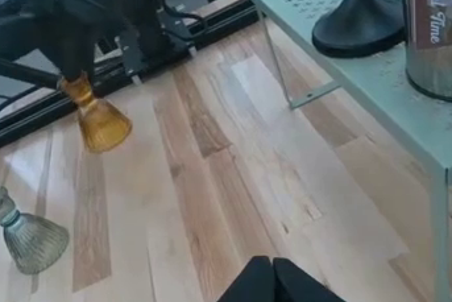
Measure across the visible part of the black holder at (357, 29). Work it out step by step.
Physical span ≈ 4.7 cm
Edge pixels: (338, 6), (398, 42)
Apparent span = √((398 − 338)² + (42 − 6)²) = 70 px
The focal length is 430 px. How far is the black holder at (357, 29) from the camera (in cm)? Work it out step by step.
Depth = focal length × physical span / apparent span = 430 × 4.7 / 70 = 28.9 cm
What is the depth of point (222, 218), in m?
0.436
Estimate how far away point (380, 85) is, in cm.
24.9
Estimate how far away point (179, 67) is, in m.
0.706
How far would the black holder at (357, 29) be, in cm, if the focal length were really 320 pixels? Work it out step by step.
Depth = focal length × physical span / apparent span = 320 × 4.7 / 70 = 21.5 cm
